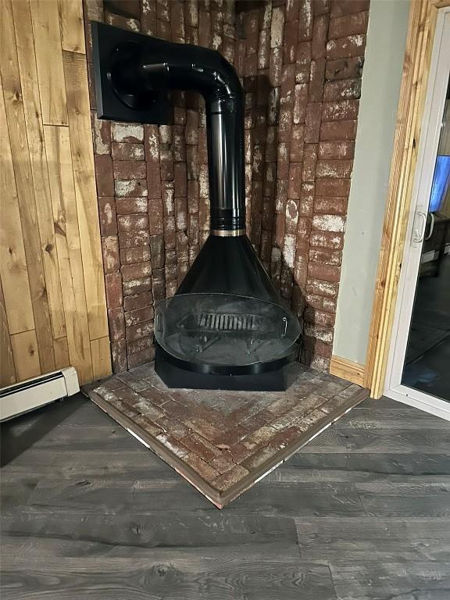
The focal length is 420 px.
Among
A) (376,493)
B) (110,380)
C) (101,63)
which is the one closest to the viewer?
(376,493)

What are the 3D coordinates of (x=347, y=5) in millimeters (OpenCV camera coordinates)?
(586, -1409, 1990)

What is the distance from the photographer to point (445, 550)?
1.38 metres

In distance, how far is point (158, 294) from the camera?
2.52 meters

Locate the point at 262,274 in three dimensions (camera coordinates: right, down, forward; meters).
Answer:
(0.20, -0.14, 2.23)

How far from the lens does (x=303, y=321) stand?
8.34ft

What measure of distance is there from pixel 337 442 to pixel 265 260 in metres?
1.24

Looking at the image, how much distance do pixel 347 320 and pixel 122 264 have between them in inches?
51.1

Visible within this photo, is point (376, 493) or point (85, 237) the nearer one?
point (376, 493)

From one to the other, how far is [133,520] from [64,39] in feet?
6.72

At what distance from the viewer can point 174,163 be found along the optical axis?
240cm

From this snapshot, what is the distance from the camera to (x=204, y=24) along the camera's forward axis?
2.35 metres

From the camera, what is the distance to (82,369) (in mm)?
2299

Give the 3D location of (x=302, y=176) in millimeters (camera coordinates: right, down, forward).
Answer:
(436, -695, 2330)

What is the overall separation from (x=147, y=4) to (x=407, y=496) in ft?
8.37

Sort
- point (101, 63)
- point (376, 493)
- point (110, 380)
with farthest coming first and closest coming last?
point (110, 380) > point (101, 63) > point (376, 493)

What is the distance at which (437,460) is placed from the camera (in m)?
1.79

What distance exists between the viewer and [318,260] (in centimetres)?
237

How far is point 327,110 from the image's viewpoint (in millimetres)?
2160

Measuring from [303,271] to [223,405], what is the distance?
92 cm

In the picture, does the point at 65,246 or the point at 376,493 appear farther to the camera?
the point at 65,246

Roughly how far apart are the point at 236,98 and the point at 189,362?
1.33 meters

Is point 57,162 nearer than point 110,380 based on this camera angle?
Yes
